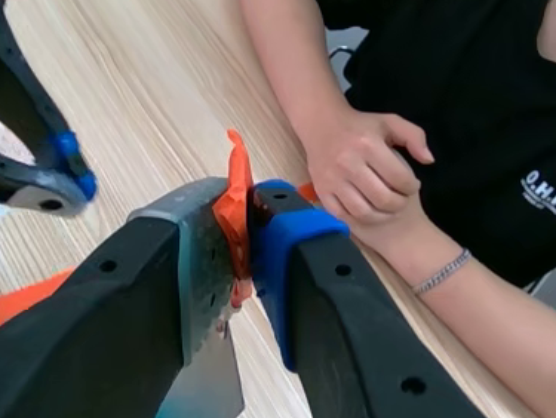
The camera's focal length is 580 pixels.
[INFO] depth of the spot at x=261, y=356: 44.5 cm
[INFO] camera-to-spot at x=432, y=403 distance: 6.3 cm
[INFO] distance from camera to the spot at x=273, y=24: 62.1 cm
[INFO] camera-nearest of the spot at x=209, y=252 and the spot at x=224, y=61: The spot at x=209, y=252
